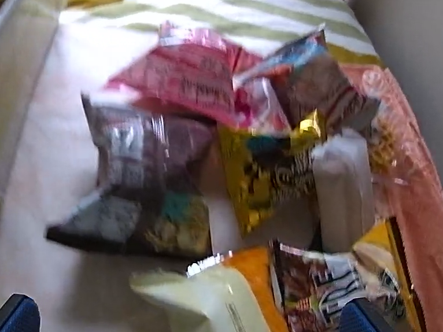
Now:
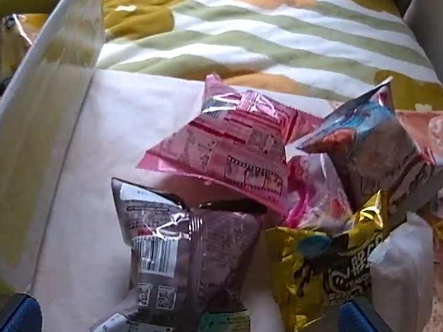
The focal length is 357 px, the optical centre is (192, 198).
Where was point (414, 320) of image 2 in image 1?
[359, 215]
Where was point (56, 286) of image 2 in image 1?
[27, 194]
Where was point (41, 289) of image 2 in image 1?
[11, 198]
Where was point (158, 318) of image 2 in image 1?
[128, 193]
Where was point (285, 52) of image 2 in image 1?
[228, 24]
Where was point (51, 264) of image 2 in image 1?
[21, 175]
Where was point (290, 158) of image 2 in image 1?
[235, 87]
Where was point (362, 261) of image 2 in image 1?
[304, 161]
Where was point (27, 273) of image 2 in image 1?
[1, 180]
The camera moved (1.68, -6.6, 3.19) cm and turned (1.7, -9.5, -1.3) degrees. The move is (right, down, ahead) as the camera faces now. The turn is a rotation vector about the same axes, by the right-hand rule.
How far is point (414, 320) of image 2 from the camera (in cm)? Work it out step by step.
Match in image 1: (359, 215)
Lens distortion: too large to triangulate
Depth by eye ≈ 22.3 cm
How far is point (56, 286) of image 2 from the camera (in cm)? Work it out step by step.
Match in image 1: (27, 194)
Lens distortion: too large to triangulate
Depth by eye ≈ 25.9 cm
